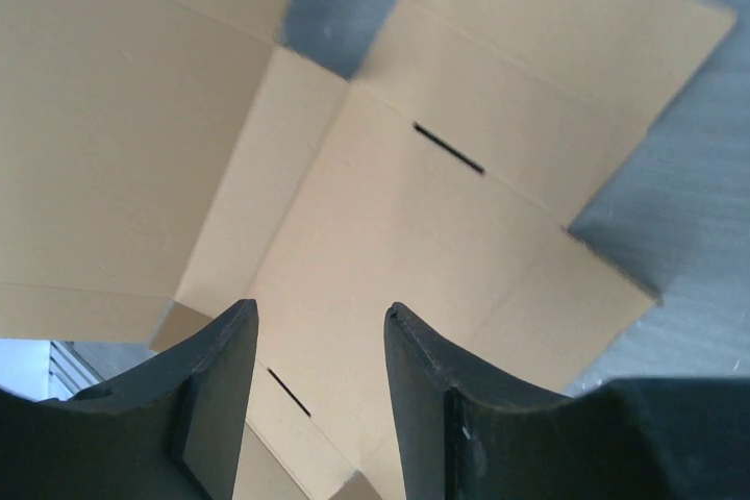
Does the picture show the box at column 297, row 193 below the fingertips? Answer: No
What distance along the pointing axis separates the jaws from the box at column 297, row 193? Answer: 22.4 cm
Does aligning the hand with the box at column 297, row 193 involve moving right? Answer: No
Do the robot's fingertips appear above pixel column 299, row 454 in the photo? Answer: Yes
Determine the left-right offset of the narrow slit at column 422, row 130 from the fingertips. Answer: Right: 7.3 cm
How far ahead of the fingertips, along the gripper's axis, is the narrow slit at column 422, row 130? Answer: 19.6 cm
